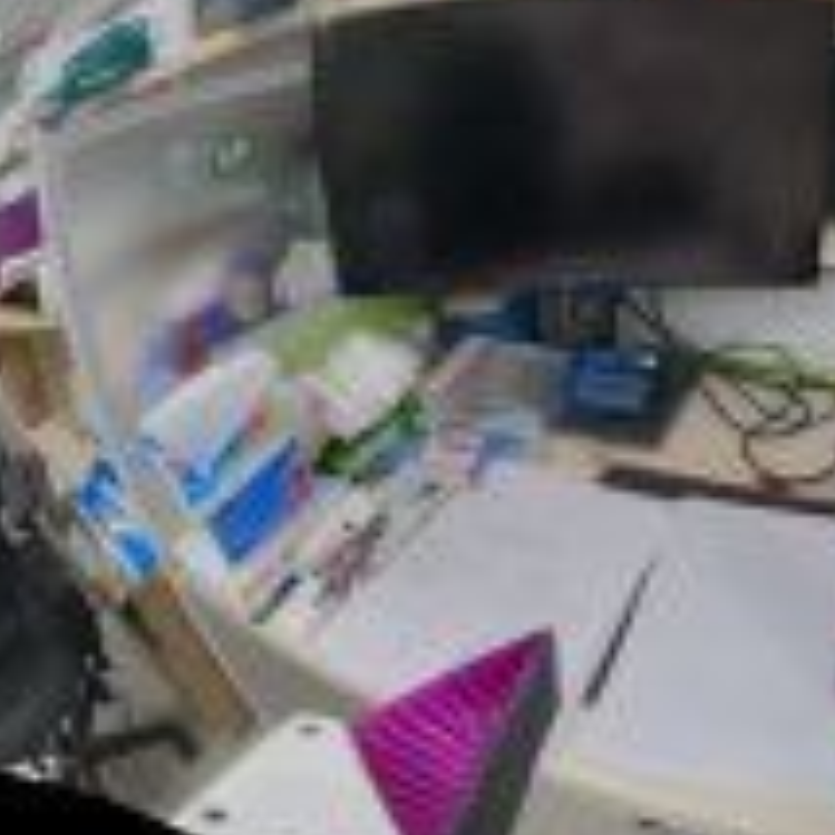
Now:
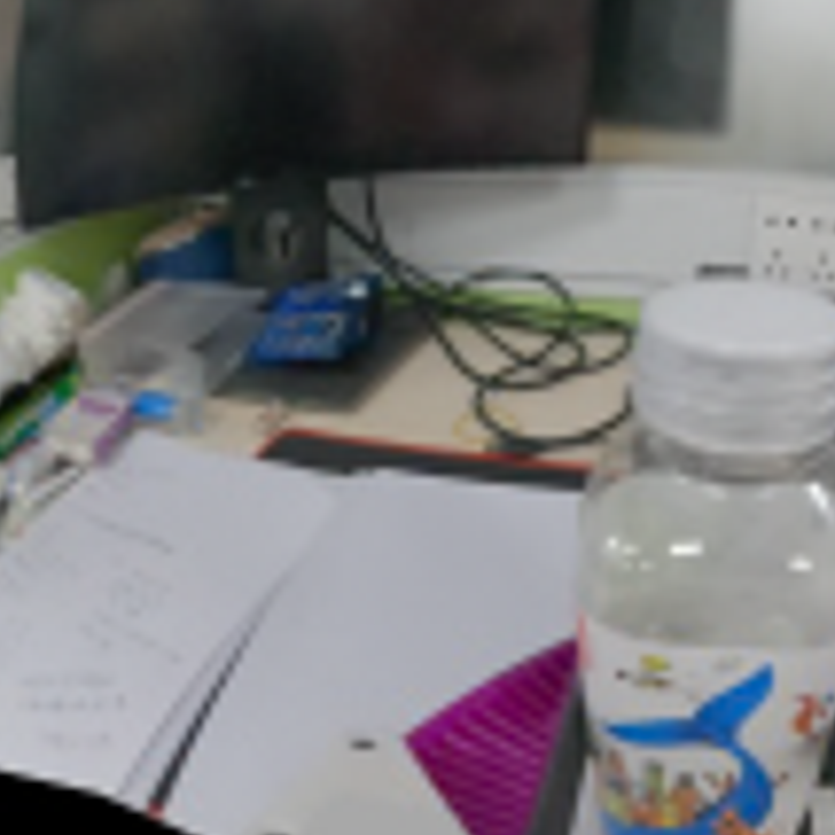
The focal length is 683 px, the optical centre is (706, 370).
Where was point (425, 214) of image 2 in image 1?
[689, 297]
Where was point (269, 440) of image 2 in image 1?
[601, 471]
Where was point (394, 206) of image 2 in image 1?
[664, 289]
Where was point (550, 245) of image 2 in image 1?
[783, 328]
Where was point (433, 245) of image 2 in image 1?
[696, 321]
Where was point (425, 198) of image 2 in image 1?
[690, 286]
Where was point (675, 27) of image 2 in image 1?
out of view
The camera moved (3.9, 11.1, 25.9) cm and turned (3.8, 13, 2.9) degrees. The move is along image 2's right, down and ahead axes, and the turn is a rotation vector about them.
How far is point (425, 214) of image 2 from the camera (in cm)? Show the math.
In image 1: (689, 297)
Lens distortion: too large to triangulate
Depth by eye ≈ 57.0 cm
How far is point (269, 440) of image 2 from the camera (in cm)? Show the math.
In image 1: (601, 471)
Lens distortion: too large to triangulate
Depth by eye ≈ 38.8 cm
